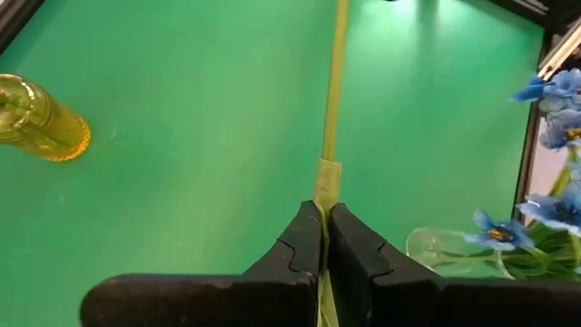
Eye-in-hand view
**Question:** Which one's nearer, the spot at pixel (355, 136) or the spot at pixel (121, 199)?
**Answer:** spot at pixel (121, 199)

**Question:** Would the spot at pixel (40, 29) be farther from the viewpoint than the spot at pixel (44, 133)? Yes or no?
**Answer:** Yes

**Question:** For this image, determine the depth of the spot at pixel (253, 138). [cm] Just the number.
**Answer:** 39.0

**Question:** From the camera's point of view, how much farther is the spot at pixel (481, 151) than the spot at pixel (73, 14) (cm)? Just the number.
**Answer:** 6.3

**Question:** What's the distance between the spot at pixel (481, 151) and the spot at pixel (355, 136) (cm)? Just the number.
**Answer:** 20.4

